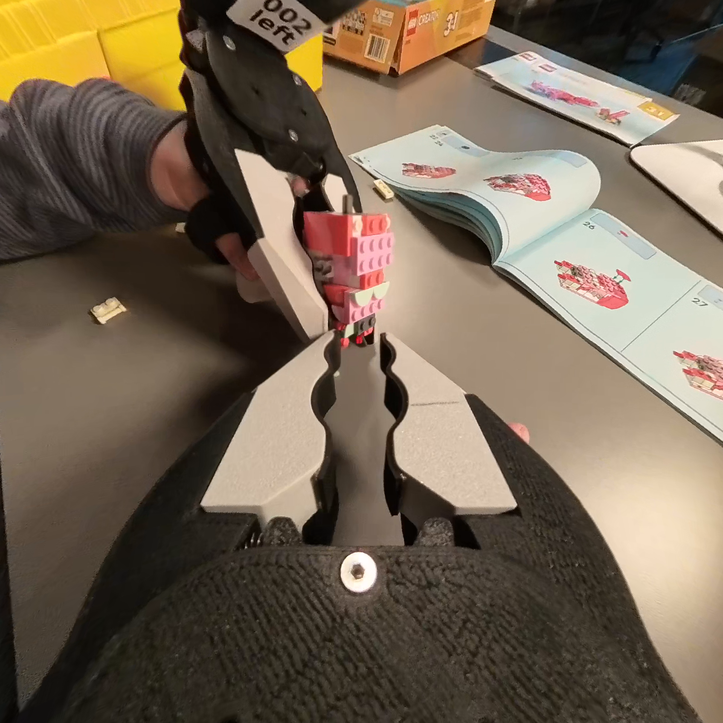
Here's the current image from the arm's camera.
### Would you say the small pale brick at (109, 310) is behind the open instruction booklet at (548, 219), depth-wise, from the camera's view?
no

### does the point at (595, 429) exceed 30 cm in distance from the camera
no

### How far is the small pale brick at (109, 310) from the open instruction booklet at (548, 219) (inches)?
12.5 in

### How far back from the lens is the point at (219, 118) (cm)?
13.1 cm

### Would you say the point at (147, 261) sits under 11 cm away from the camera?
no

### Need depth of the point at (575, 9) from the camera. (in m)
2.835 m

